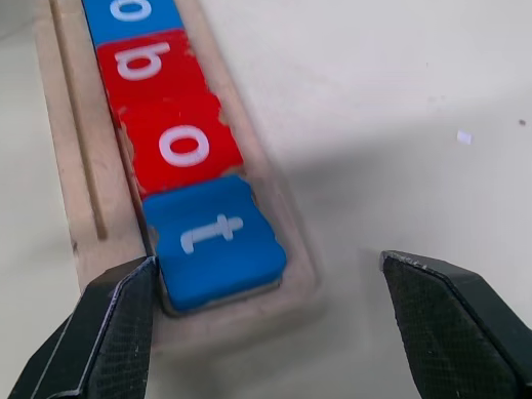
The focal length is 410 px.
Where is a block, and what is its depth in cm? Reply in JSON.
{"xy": [218, 248], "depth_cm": 9.8}
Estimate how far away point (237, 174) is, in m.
0.107
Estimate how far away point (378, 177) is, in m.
0.121
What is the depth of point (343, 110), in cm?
13.3
